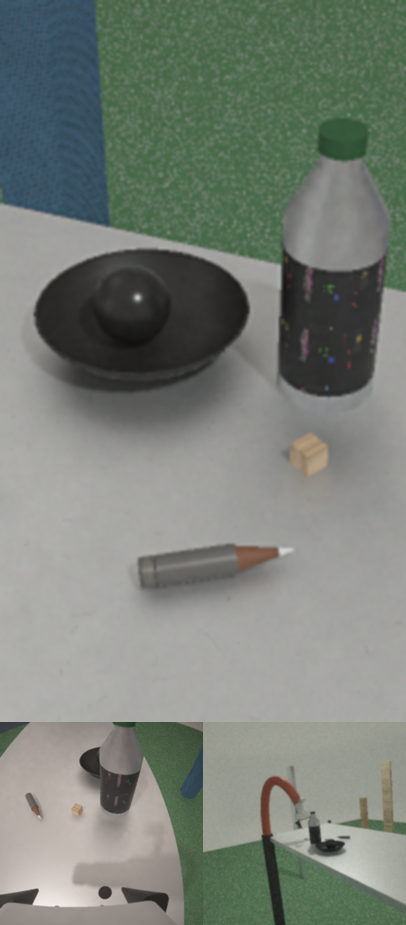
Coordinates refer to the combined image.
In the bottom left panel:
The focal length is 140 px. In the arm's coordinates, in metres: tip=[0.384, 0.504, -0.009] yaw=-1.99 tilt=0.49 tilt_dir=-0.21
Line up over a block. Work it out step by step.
Block: pixel (76, 809)
Spot straight below the gripper: (85, 892)
Offset right in the picture ~ -0.012 m
Offset up in the picture ~ 0.161 m
Picture right, in the arm's axes = (cos(yaw), sin(yaw)) = (cos(-1.99), sin(-1.99)) = (-0.407, -0.913)
Picture up, in the arm's axes = (-sin(yaw), cos(yaw)) = (0.913, -0.407)
Move = offset right * picture right + offset up * picture up = -0.012 * (-0.407, -0.913) + 0.161 * (0.913, -0.407) = (0.152, -0.055) m
Goal = tip + move = (0.384, 0.504) + (0.152, -0.055) = (0.536, 0.449) m
Distance to move = sqrt(0.152**2 + (-0.055)**2) = 0.162 m
Lined up before moving (within 0.02 m)? 0.162 >= 0.02, so no
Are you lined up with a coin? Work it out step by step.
Coin: pixel (105, 892)
Spot straight below the gripper: (85, 892)
Offset right in the picture ~ 0.035 m
Offset up in the picture ~ -0.002 m
Picture right, in the arm's axes = (cos(yaw), sin(yaw)) = (cos(-1.99), sin(-1.99)) = (-0.407, -0.913)
Picture up, in the arm's axes = (-sin(yaw), cos(yaw)) = (0.913, -0.407)
Move = offset right * picture right + offset up * picture up = 0.035 * (-0.407, -0.913) + (-0.002) * (0.913, -0.407) = (-0.016, -0.031) m
Goal = tip + move = (0.384, 0.504) + (-0.016, -0.031) = (0.368, 0.473) m
Distance to move = sqrt((-0.016)**2 + (-0.031)**2) = 0.035 m
Lined up (within 0.02 m)? 0.035 >= 0.02, so no
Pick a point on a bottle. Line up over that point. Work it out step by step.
Bottle: pixel (119, 766)
Spot straight below the gripper: (85, 892)
Offset right in the picture ~ 0.062 m
Offset up in the picture ~ 0.148 m
Picture right, in the arm's axes = (cos(yaw), sin(yaw)) = (cos(-1.99), sin(-1.99)) = (-0.407, -0.913)
Picture up, in the arm's axes = (-sin(yaw), cos(yaw)) = (0.913, -0.407)
Move = offset right * picture right + offset up * picture up = 0.062 * (-0.407, -0.913) + 0.148 * (0.913, -0.407) = (0.110, -0.117) m
Goal = tip + move = (0.384, 0.504) + (0.110, -0.117) = (0.494, 0.387) m
Distance to move = sqrt(0.110**2 + (-0.117)**2) = 0.161 m
Lined up before moving (within 0.02 m)? 0.161 >= 0.02, so no
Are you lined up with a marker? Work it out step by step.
Marker: pixel (33, 804)
Spot straight below the gripper: (85, 892)
Offset right in the picture ~ -0.115 m
Offset up in the picture ~ 0.192 m
Picture right, in the arm's axes = (cos(yaw), sin(yaw)) = (cos(-1.99), sin(-1.99)) = (-0.407, -0.913)
Picture up, in the arm's axes = (-sin(yaw), cos(yaw)) = (0.913, -0.407)
Move = offset right * picture right + offset up * picture up = -0.115 * (-0.407, -0.913) + 0.192 * (0.913, -0.407) = (0.222, 0.027) m
Goal = tip + move = (0.384, 0.504) + (0.222, 0.027) = (0.606, 0.531) m
Distance to move = sqrt(0.222**2 + 0.027**2) = 0.224 m
Lined up (within 0.02 m)? 0.224 >= 0.02, so no
